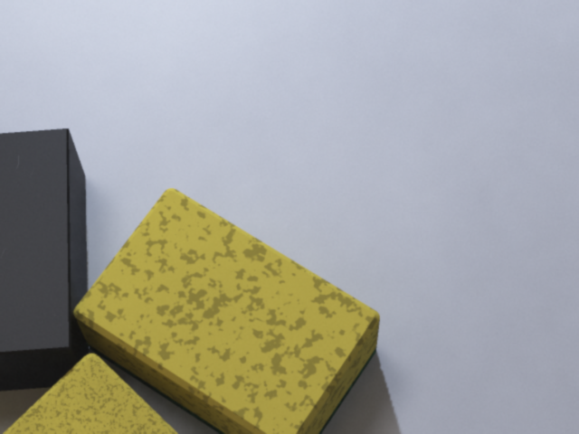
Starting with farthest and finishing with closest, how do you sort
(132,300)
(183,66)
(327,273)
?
(183,66) → (327,273) → (132,300)

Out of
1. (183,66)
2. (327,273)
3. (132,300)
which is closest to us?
(132,300)

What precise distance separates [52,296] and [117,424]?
0.053 m

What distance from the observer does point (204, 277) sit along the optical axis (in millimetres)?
516

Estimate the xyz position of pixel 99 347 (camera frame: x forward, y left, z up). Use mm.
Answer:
(533, 72, -49)

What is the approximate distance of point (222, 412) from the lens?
0.497m

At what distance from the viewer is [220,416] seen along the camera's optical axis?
0.504m

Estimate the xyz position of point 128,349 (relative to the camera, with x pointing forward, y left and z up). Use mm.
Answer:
(507, 58, -48)

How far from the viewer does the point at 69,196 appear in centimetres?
52.6

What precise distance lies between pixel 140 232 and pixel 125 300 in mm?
27

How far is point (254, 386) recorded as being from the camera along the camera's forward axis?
499 millimetres

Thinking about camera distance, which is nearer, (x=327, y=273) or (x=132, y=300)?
(x=132, y=300)

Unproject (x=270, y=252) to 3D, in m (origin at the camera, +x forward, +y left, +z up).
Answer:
(0.520, 0.007, -0.013)

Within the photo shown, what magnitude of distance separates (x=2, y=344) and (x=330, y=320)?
118 millimetres

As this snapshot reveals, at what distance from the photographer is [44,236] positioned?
0.519m

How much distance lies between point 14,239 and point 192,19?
0.464 ft

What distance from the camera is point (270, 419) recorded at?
0.494 meters

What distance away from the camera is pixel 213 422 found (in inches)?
20.52

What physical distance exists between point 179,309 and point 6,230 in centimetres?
7.1

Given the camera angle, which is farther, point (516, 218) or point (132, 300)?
point (516, 218)

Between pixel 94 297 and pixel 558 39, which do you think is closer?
pixel 94 297

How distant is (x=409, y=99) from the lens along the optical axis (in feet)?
1.932

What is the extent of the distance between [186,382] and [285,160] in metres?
0.119
